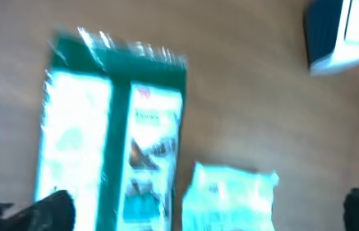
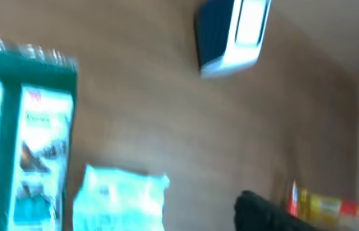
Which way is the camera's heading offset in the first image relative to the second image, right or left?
left
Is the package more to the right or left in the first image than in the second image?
right
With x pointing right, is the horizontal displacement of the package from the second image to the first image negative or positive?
positive
